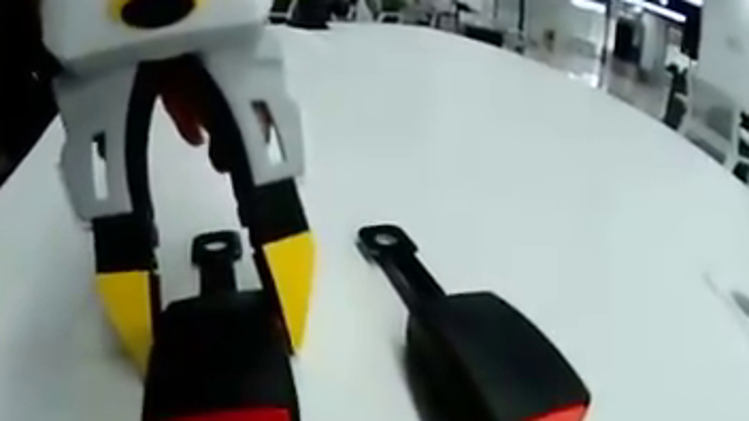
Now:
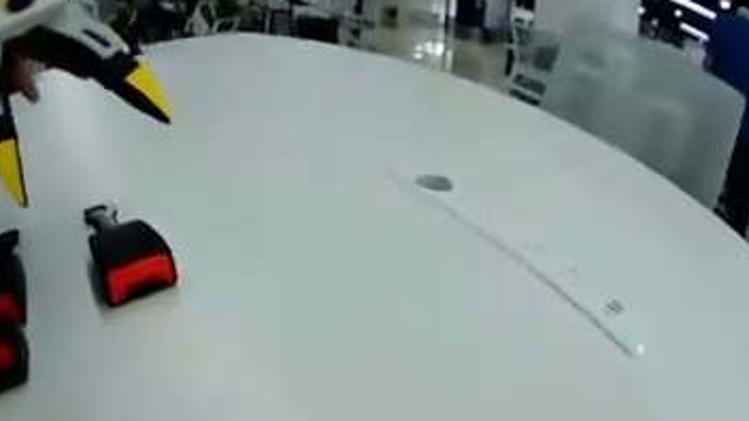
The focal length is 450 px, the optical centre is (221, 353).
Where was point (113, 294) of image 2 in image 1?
out of view
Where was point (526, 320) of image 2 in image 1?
out of view
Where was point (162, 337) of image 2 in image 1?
out of view
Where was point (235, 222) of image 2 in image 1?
[588, 315]
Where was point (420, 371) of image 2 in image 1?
out of view
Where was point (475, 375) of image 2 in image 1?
out of view
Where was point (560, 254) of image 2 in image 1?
out of view
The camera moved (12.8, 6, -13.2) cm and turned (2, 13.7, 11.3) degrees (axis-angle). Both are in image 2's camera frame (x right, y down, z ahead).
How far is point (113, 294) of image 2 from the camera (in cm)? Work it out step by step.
Match in image 1: out of view, so can't triangulate
Estimated depth ≈ 27.2 cm
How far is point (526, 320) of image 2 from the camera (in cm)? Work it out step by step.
Match in image 1: out of view, so can't triangulate
Estimated depth ≈ 24.7 cm
